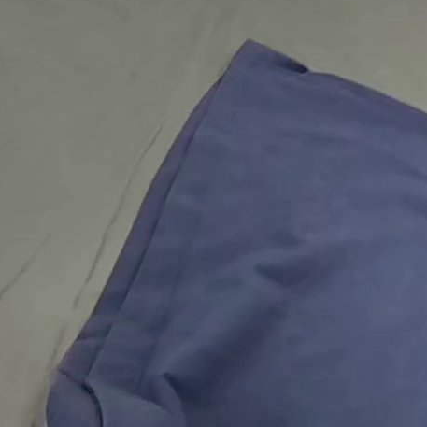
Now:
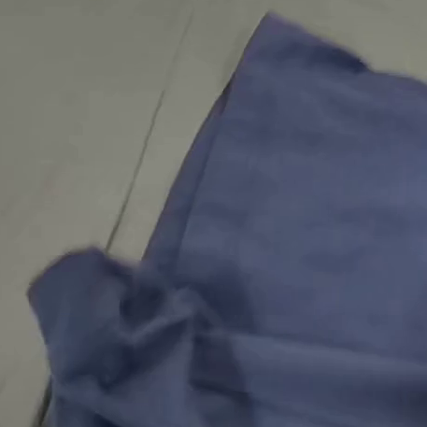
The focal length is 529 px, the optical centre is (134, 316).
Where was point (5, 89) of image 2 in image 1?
[95, 69]
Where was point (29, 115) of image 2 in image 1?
[113, 82]
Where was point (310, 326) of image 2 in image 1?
[281, 178]
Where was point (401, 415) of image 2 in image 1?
[335, 218]
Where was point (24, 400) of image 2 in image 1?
[127, 197]
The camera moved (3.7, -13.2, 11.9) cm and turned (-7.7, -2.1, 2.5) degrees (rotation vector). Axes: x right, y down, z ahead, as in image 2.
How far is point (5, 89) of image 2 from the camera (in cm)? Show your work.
Match in image 1: (95, 69)
Lens distortion: too large to triangulate
Depth by eye: about 23.9 cm
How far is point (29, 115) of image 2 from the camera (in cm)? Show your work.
Match in image 1: (113, 82)
Lens distortion: too large to triangulate
Depth by eye: about 22.8 cm
